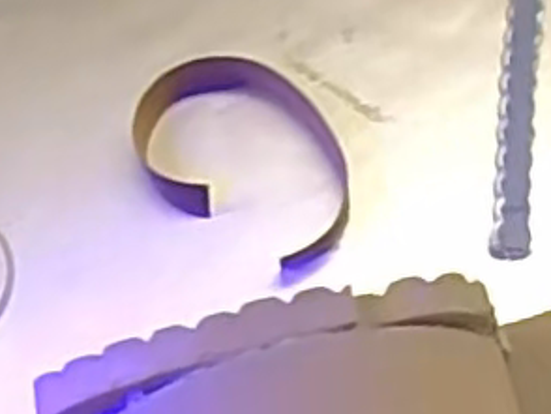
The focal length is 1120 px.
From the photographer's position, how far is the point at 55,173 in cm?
38.8

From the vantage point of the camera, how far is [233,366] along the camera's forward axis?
0.245 meters

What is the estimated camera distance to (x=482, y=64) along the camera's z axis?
0.386m

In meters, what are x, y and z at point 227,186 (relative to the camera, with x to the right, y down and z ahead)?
(-0.016, -0.007, 0.379)

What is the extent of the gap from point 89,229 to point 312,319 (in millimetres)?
150

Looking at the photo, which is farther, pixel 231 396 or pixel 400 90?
pixel 400 90

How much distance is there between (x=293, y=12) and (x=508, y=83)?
3.19 inches

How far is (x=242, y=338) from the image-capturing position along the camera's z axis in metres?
0.246

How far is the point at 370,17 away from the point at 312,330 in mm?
179

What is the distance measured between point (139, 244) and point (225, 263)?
3.0 cm

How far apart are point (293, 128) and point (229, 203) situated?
0.113 ft

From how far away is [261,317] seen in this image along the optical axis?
9.74 inches

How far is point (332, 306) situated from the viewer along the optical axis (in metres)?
0.249

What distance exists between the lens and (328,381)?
0.800 ft

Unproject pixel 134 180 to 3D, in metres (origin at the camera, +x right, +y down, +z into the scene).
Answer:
(-0.047, -0.009, 0.382)

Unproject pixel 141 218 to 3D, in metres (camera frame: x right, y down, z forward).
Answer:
(-0.044, 0.004, 0.378)

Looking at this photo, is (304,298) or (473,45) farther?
(473,45)

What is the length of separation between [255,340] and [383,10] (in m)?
0.186

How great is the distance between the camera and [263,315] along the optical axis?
248mm

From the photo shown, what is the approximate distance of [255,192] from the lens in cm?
37.7

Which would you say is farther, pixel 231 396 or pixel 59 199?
pixel 59 199
